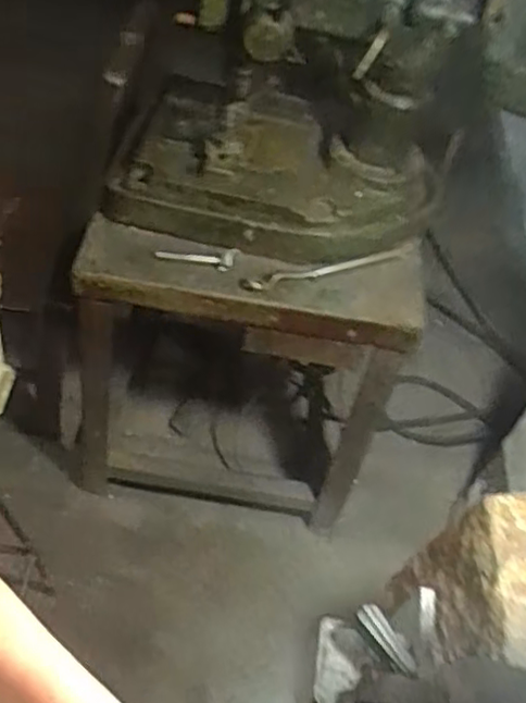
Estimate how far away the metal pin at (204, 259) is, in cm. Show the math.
Edge pixels: (153, 254), (237, 253)
Actual span parallel to the image plane ≈ 12.3 cm
Span in the image = √((237 - 153)² + (254 - 253)²) = 84 px
Focal length ≈ 730 px
Depth = focal length · actual span / span in the image = 730 · 12.3 / 84 = 106.9 cm
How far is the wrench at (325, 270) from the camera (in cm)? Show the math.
Edge pixels: (241, 286), (409, 250)
Actual span parallel to the image plane ≈ 24.9 cm
Span in the image = √((409 - 241)² + (286 - 250)²) = 172 px
Depth = focal length · actual span / span in the image = 730 · 24.9 / 172 = 105.7 cm
